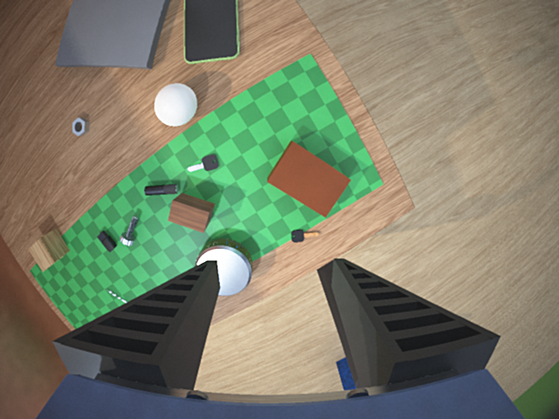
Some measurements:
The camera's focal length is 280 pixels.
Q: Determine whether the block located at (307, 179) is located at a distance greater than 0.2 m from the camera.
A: Yes.
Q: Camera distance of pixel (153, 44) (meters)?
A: About 0.311 m.
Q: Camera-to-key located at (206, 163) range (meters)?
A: About 0.374 m.
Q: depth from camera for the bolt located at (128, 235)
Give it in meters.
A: About 0.385 m.
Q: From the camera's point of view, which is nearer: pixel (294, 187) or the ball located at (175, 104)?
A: The ball located at (175, 104).
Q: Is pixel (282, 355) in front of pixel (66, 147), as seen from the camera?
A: No.
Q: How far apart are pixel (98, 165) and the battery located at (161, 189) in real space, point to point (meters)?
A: About 0.124 m.
